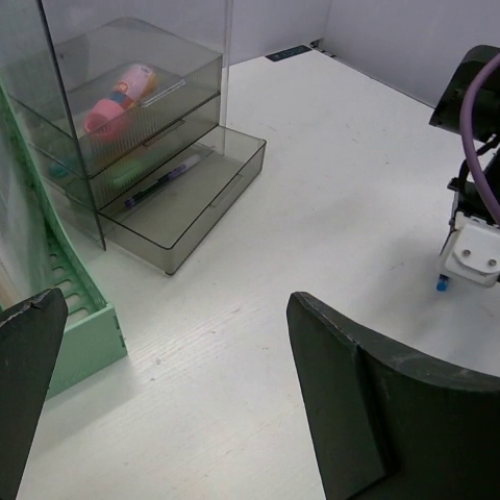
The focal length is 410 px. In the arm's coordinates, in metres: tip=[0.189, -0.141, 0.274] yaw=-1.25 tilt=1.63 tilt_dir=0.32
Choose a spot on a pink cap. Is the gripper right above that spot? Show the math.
Pink cap: pixel (100, 124)
Going straight down, the gripper lands at: (184, 485)
Offset right in the picture ≈ -0.088 m
Offset up in the picture ≈ 0.291 m
Picture right, in the arm's axes = (cos(yaw), sin(yaw)) = (cos(-1.25), sin(-1.25)) = (0.315, -0.949)
Picture up, in the arm's axes = (-sin(yaw), cos(yaw)) = (0.949, 0.315)
Move = offset right · picture right + offset up · picture up = -0.088 · (0.315, -0.949) + 0.291 · (0.949, 0.315) = (0.248, 0.175) m
Target = tip + move = (0.189, -0.141) + (0.248, 0.175) = (0.437, 0.034) m
Length of the move = √(0.248² + 0.175²) = 0.304 m
Lined up (within 0.02 m)? 0.304 ≥ 0.02, so no
